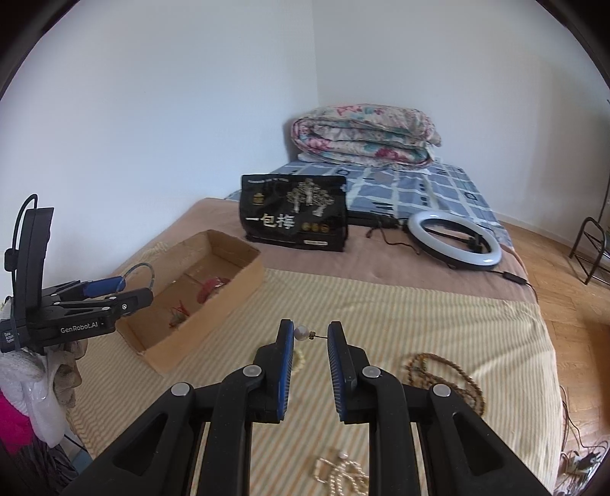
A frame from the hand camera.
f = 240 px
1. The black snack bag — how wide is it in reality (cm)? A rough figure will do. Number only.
15
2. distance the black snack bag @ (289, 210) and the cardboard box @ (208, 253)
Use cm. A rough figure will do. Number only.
20
